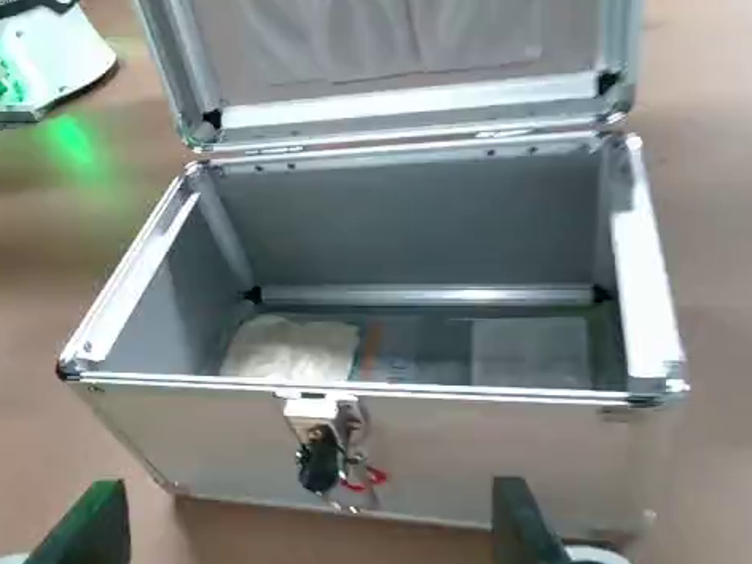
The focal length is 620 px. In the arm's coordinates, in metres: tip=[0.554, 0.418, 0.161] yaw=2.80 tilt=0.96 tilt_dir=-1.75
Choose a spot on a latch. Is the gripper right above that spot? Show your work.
Latch: at (327, 424)
Going straight down, the gripper lands: below the picture
Error right in the picture ≈ -0.010 m
Error up in the picture ≈ 0.049 m
Picture right, in the arm's axes = (cos(yaw), sin(yaw)) = (cos(2.80), sin(2.80)) = (-0.942, 0.335)
Picture up, in the arm's axes = (-sin(yaw), cos(yaw)) = (-0.335, -0.942)
Move = error right × picture right + error up × picture up = -0.010 × (-0.942, 0.335) + 0.049 × (-0.335, -0.942) = (-0.007, -0.050) m
New position = tip + move = (0.554, 0.418) + (-0.007, -0.050) = (0.547, 0.368) m
Distance to move = √((-0.007)² + (-0.050)²) = 0.050 m
Lined up (within 0.02 m)? 0.050 ≥ 0.02, so no
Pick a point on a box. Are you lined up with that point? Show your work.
Box: at (399, 64)
Going straight down, the gripper lands: below the picture
Error right in the picture ≈ 0.035 m
Error up in the picture ≈ 0.252 m
Picture right, in the arm's axes = (cos(yaw), sin(yaw)) = (cos(2.80), sin(2.80)) = (-0.942, 0.335)
Picture up, in the arm's axes = (-sin(yaw), cos(yaw)) = (-0.335, -0.942)
Move = error right × picture right + error up × picture up = 0.035 × (-0.942, 0.335) + 0.252 × (-0.335, -0.942) = (-0.117, -0.226) m
New position = tip + move = (0.554, 0.418) + (-0.117, -0.226) = (0.437, 0.192) m
Distance to move = √((-0.117)² + (-0.226)²) = 0.254 m
Lined up (within 0.02 m)? 0.254 ≥ 0.02, so no
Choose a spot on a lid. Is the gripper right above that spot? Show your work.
Lid: at (313, 10)
Going straight down, the gripper lands: below the picture
Error right in the picture ≈ -0.006 m
Error up in the picture ≈ 0.263 m
Picture right, in the arm's axes = (cos(yaw), sin(yaw)) = (cos(2.80), sin(2.80)) = (-0.942, 0.335)
Picture up, in the arm's axes = (-sin(yaw), cos(yaw)) = (-0.335, -0.942)
Move = error right × picture right + error up × picture up = -0.006 × (-0.942, 0.335) + 0.263 × (-0.335, -0.942) = (-0.082, -0.250) m
New position = tip + move = (0.554, 0.418) + (-0.082, -0.250) = (0.472, 0.168) m
Distance to move = √((-0.082)² + (-0.250)²) = 0.263 m
Lined up (within 0.02 m)? 0.263 ≥ 0.02, so no
